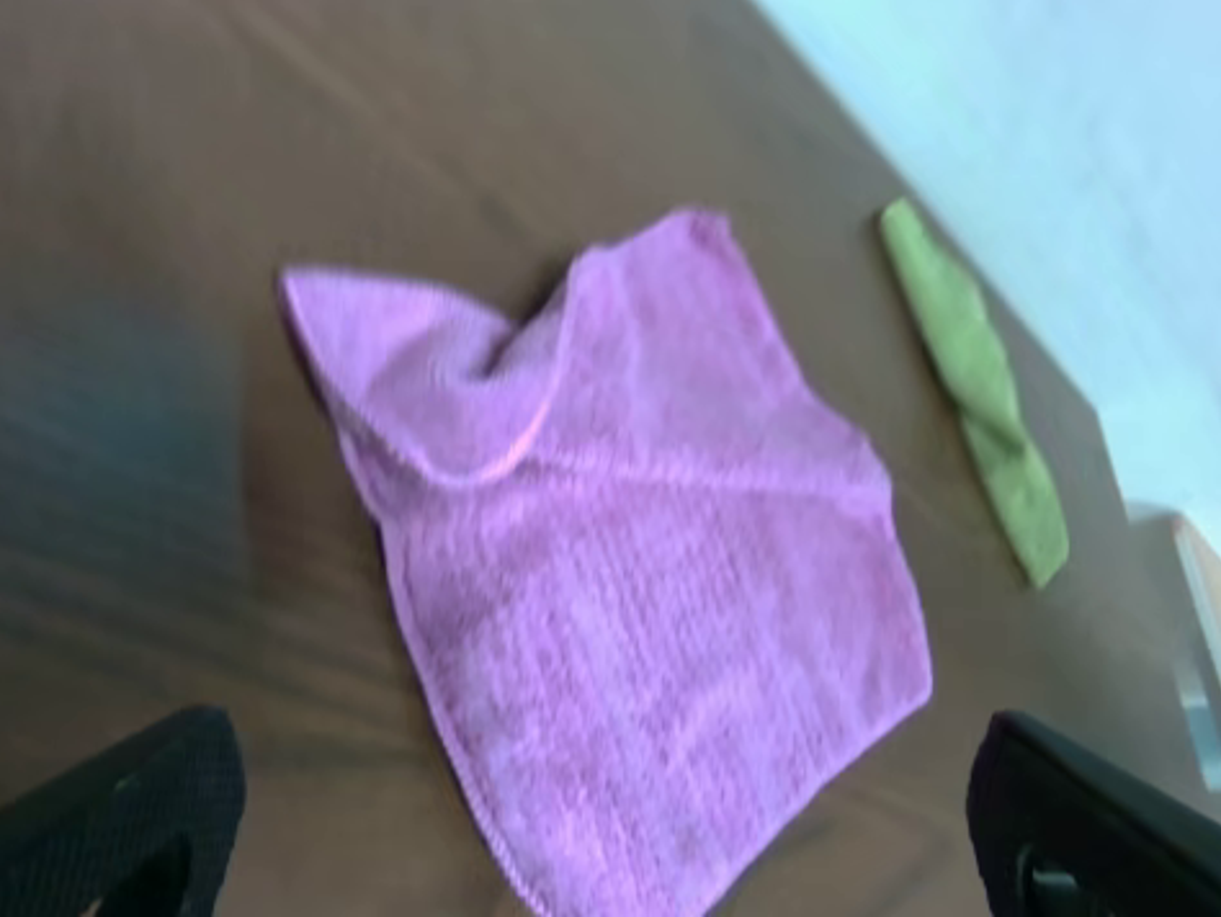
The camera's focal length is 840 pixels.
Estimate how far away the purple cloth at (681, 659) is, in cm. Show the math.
Actual span ≈ 19.9 cm
Edge pixels: (555, 297), (751, 859)
Span in pixels = √((751 − 555)² + (859 − 297)²) = 595 px
Distance = focal length × actual span ÷ span in pixels = 840 × 19.9 ÷ 595 = 28.1 cm
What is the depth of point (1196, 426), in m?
1.016
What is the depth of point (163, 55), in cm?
21.8
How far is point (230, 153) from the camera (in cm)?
22.4
